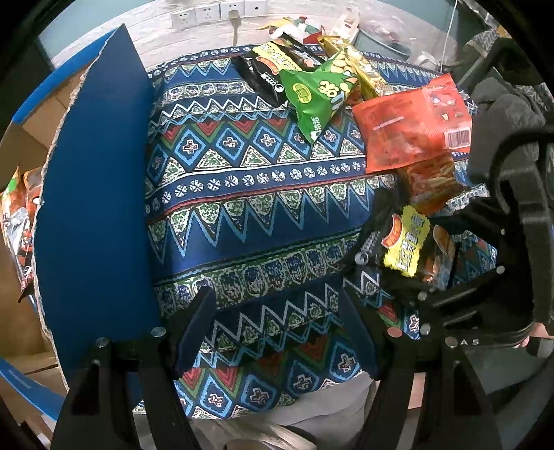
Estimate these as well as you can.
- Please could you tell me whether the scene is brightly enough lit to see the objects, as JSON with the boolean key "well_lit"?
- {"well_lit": true}
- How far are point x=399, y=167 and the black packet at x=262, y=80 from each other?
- 177 mm
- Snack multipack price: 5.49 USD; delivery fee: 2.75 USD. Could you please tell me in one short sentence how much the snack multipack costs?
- The snack multipack costs 5.49 USD.
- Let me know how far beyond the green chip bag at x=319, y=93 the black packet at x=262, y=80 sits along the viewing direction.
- 32 mm
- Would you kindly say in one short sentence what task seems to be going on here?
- The snack packets seem to be getting sorted or packed into the open box.
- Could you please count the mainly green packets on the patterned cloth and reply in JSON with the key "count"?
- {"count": 1}
